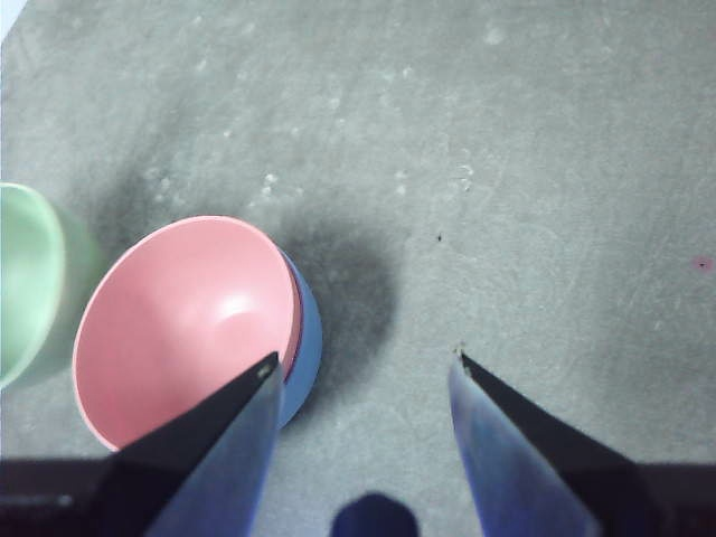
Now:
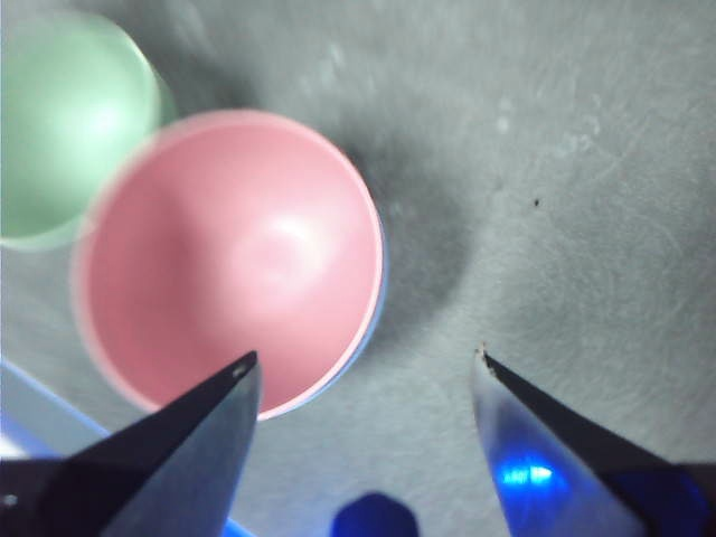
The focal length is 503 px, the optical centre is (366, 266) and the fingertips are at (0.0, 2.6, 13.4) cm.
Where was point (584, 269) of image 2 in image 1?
[488, 277]
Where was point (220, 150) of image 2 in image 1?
[173, 249]
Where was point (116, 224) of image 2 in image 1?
[98, 327]
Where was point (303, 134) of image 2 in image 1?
[231, 224]
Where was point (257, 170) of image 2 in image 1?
[208, 263]
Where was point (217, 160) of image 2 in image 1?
[173, 260]
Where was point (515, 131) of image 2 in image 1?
[411, 192]
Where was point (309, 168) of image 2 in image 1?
[239, 249]
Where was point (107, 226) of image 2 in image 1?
[91, 329]
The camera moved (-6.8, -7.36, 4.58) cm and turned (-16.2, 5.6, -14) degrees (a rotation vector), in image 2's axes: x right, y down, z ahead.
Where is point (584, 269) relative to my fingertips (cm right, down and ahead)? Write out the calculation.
Same point in image 1: (488, 277)
Lens distortion: small
Without the rotation = (488, 277) rotated by (16.2, -5.6, 14) degrees = (451, 158)
Disparity in x = 451 - 584 = -133 px
Pixels from centre = 451 - 366 = 85 px
Depth = (focal length * move right - pixels from centre * move ahead) / disparity = (503 * (-6.8) - 85 * 4.58) / (-133) = (-3420.4 - 389.3) / (-133) = -3809.7 / (-133) = 28.6 cm
Right of the camera = (x - centre x) * depth / focal length = (584 - 366) * 28.6 / 503 = 12.4 cm
Down from the camera = (y - centre y) * depth / focal length = (269 - 266) * 28.6 / 503 = 0.2 cm
From the fingertips = (right, down, depth) - fingertips = (12.4, 0.2, 28.6) - (0.0, 2.6, 13.4) = (12.4, -2.4, 15.2) cm
Is that point where the fingertips would close? no
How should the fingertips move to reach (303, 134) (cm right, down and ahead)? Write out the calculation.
Same point in image 1: (231, 224)
Lens distortion: small
Without the rotation = (231, 224) rotated by (16.2, -5.6, 14) degrees = (198, 28)
Disparity in y = 28 - 134 = -106 px
Pixels from centre = 28 - 266 = -238 px
Depth = (focal length * move down - pixels from centre * move ahead) / disparity = (503 * (-7.36) - (-238) * 4.58) / (-106) = (-3702.08 - (-1090.04)) / (-106) = -2612.04 / (-106) = 24.6 cm
Right of the camera = (x - centre x) * depth / focal length = (303 - 366) * 24.6 / 503 = -3.1 cm
Down from the camera = (y - centre y) * depth / focal length = (134 - 266) * 24.6 / 503 = -6.5 cm
From the fingertips = (right, down, depth) - fingertips = (-3.1, -6.5, 24.6) - (0.0, 2.6, 13.4) = (-3.1, -9.1, 11.2) cm
Is that point where the fingertips would close? no
